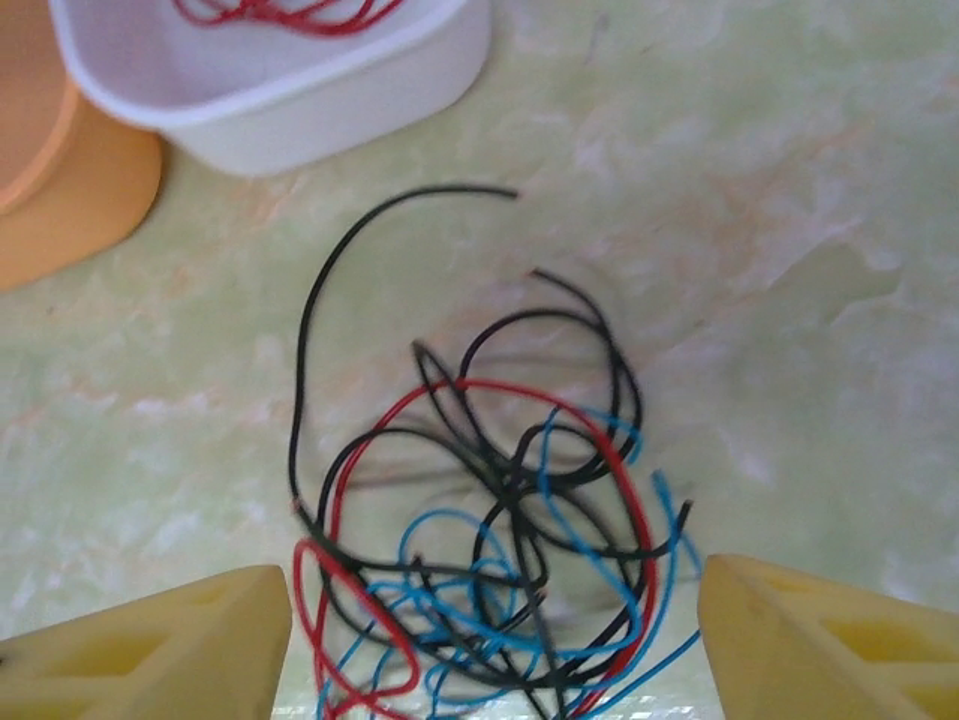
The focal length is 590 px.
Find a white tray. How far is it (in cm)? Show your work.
Position in the image: (301, 113)
Edge pixels: (81, 88), (469, 88)
Size in pixels = 469 − 81 = 388 px
True size ≈ 14.2 cm
Depth = focal length × true size ÷ size in pixels = 590 × 14.2 ÷ 388 = 21.6 cm
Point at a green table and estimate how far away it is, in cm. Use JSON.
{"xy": [779, 182], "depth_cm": 23.1}
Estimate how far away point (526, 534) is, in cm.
21.9
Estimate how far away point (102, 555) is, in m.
0.24
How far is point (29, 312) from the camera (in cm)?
26.9
